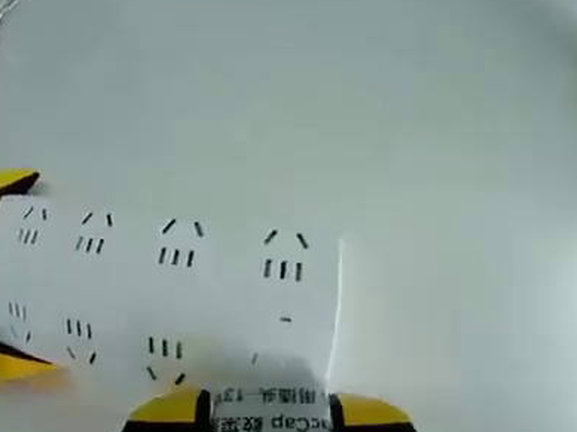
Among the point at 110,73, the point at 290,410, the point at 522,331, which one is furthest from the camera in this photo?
the point at 110,73

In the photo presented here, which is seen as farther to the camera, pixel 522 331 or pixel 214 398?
pixel 522 331

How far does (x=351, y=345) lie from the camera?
14.8cm

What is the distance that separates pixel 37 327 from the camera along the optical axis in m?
0.117

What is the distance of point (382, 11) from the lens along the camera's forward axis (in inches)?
8.47

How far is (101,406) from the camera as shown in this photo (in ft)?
0.427

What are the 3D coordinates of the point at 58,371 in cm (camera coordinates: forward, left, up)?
(13.2, 13.7, -8.8)

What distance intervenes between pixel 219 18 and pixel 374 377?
0.854 ft

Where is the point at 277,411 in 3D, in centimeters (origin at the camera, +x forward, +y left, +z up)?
(7.7, 0.3, -5.6)

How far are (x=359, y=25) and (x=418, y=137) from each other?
4.07 inches

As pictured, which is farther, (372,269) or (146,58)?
(146,58)

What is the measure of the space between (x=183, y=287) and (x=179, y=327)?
17mm

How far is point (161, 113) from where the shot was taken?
176 millimetres

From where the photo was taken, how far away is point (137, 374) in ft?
0.380

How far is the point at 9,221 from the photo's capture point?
0.129 meters

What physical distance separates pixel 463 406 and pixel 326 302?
119mm

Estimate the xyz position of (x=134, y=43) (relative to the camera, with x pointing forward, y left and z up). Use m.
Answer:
(0.192, 0.112, 0.136)

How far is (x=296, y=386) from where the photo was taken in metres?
0.088

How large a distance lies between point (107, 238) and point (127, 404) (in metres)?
0.093

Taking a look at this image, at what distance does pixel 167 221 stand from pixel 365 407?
110mm

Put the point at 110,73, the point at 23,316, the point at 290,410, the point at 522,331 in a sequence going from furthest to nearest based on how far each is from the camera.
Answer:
1. the point at 110,73
2. the point at 522,331
3. the point at 23,316
4. the point at 290,410

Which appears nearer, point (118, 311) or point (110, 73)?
point (118, 311)

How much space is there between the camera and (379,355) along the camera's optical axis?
147mm
